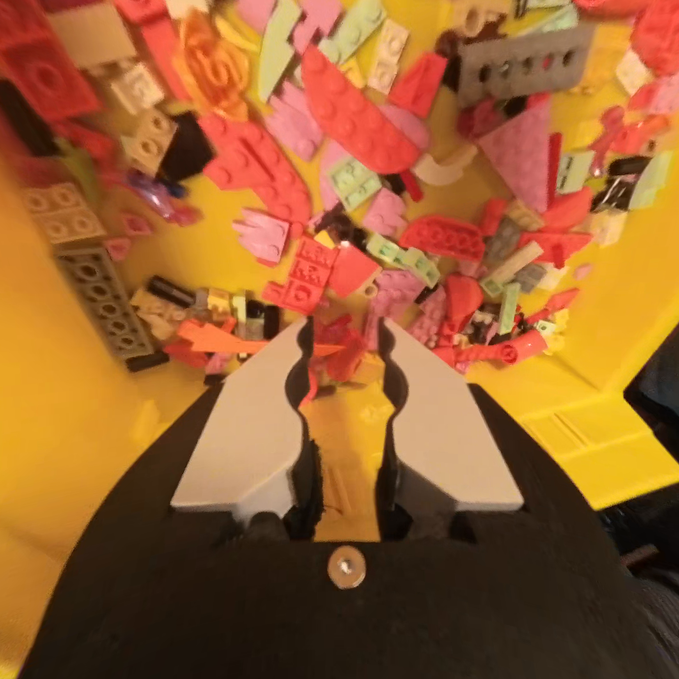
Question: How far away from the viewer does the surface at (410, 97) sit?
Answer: 11.2 cm.

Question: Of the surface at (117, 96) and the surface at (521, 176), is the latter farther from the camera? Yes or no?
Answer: Yes.

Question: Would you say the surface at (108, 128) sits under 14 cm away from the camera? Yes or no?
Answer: Yes.

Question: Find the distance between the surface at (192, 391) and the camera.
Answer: 16.8 cm.

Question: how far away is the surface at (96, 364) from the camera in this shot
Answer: 12.7 cm.

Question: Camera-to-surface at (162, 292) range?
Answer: 12.8 cm.

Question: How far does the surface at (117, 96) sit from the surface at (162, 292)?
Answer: 6.1 cm.

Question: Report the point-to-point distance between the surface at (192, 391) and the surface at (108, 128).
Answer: 11.3 cm.

